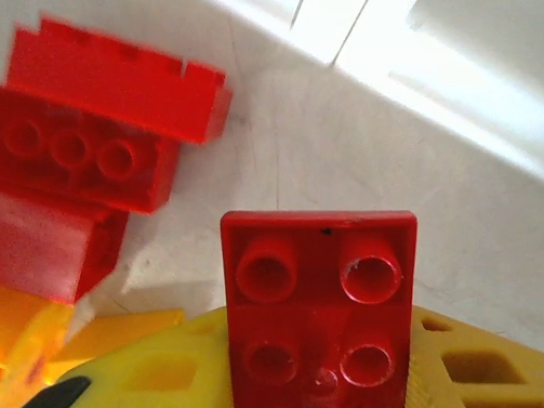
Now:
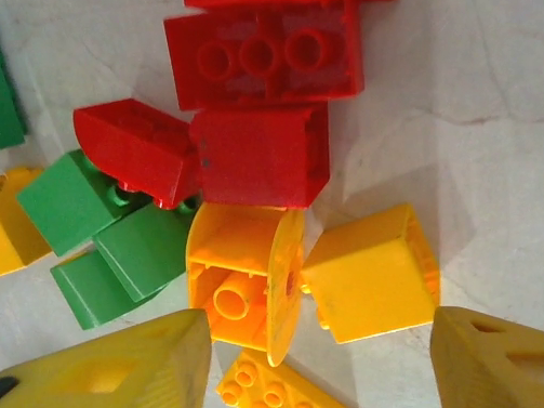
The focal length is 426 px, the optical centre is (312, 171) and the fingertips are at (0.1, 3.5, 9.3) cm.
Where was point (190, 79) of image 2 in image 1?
out of view
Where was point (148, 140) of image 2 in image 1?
out of view
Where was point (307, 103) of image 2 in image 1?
[105, 206]
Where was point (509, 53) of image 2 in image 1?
[294, 209]
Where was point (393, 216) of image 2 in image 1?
[164, 319]
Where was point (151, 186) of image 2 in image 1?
out of view
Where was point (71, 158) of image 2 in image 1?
out of view
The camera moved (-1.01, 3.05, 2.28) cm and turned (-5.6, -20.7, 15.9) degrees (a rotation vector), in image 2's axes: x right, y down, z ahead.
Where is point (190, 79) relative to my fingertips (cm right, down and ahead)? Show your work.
Match in image 1: out of view, so can't triangulate
Depth ≈ 14.7 cm
Right of the camera = (x - centre x) × depth / focal length = (190 - 312) × 14.7 / 426 = -4.2 cm
Down from the camera = (y - centre y) × depth / focal length = (79 - 171) × 14.7 / 426 = -3.2 cm
Offset = (right, down, depth) - fingertips = (-4.2, -3.2, 14.7) - (0.1, 3.5, 9.3) = (-4.3, -6.7, 5.4) cm
Between the fingers? no
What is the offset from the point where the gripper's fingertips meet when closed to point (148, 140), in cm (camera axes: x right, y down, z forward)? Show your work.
Match in image 1: out of view, so can't triangulate
Depth ≈ 15.0 cm
Right of the camera = (x - centre x) × depth / focal length = (148 - 312) × 15.0 / 426 = -5.8 cm
Down from the camera = (y - centre y) × depth / focal length = (140 - 171) × 15.0 / 426 = -1.1 cm
Offset = (right, down, depth) - fingertips = (-5.8, -1.1, 15.0) - (0.1, 3.5, 9.3) = (-5.9, -4.6, 5.7) cm
Between the fingers? no
